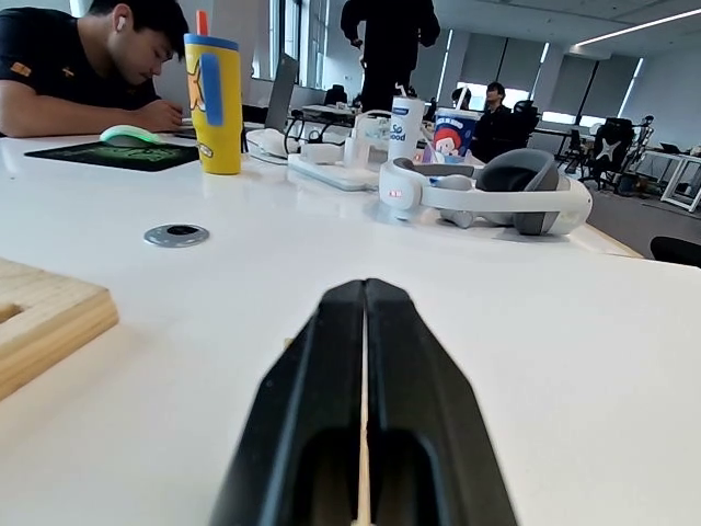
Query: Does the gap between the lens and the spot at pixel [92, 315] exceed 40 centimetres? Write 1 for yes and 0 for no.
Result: 0
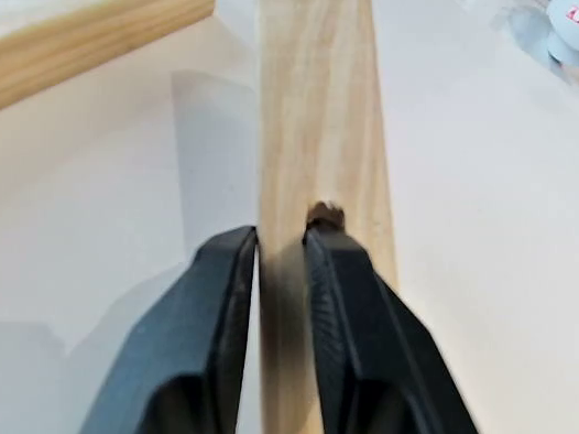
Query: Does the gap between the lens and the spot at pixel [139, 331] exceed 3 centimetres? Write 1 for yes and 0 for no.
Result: 1
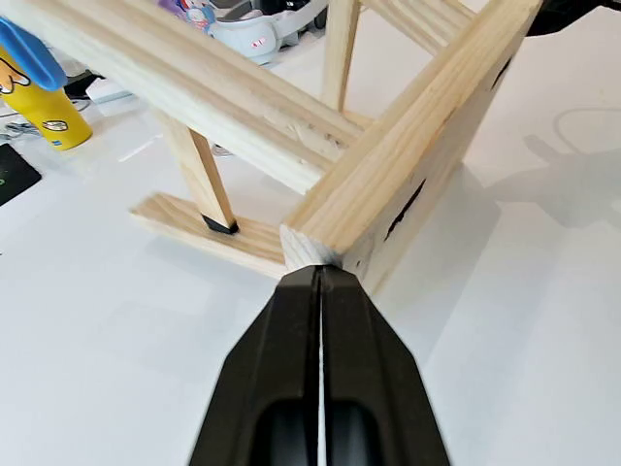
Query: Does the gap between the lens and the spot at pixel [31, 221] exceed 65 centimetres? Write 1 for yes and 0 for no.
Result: 0
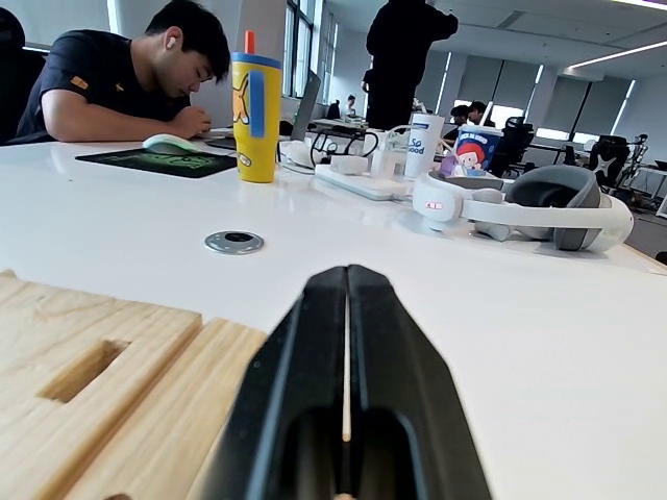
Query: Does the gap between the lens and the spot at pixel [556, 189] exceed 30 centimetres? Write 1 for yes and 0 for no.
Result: 1
